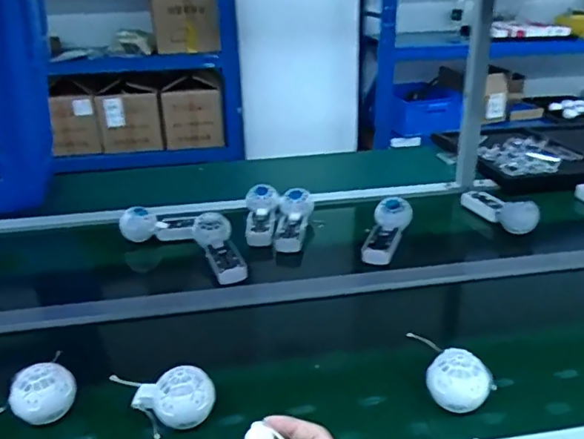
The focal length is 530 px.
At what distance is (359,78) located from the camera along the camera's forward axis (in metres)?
2.596

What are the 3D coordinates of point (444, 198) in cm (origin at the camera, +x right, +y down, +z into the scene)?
(34.2, -4.7, 119.8)

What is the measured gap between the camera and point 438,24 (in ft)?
8.072

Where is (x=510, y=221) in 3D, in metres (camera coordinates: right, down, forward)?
(0.383, 0.003, 0.938)

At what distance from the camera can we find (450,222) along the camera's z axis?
1217 mm

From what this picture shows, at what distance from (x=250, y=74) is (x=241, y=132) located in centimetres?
27.4

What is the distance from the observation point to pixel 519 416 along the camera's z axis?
1.906 feet

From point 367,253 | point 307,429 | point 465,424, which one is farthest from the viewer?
point 367,253

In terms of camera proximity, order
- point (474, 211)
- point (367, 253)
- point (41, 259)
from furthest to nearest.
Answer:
point (41, 259), point (474, 211), point (367, 253)

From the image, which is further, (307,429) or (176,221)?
(176,221)

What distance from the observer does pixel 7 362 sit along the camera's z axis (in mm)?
758

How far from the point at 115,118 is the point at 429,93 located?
58.92 inches

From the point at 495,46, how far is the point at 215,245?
80.72 inches

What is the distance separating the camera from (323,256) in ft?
3.596

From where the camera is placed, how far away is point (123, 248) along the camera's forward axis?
102.3 centimetres

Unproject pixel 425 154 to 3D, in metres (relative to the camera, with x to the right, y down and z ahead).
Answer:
(0.523, -0.255, 2.101)

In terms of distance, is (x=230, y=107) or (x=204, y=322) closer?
(x=204, y=322)

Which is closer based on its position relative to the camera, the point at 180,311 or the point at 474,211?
the point at 180,311

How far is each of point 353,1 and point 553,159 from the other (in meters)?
1.556

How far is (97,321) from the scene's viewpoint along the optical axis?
76.4 cm

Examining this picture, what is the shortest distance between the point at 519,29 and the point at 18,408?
251.8cm

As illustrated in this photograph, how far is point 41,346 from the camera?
74.8 cm

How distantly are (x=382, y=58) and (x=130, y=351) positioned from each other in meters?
2.002
